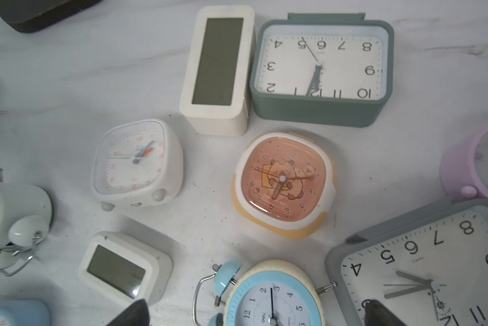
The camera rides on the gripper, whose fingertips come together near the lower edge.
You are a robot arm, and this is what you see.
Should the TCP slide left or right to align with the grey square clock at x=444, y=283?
right
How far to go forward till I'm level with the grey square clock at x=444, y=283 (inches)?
2.6
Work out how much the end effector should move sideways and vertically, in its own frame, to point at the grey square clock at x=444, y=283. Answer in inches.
right by 6.1, down by 2.2
